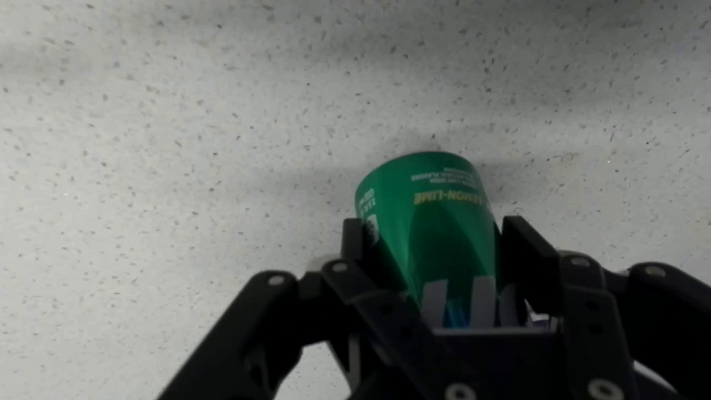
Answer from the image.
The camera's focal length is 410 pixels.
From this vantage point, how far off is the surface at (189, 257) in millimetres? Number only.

247

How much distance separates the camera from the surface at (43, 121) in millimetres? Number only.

184

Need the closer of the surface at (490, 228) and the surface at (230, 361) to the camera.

surface at (230, 361)

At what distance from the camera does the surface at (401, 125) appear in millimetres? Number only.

204

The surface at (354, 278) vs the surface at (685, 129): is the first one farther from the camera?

Nope.

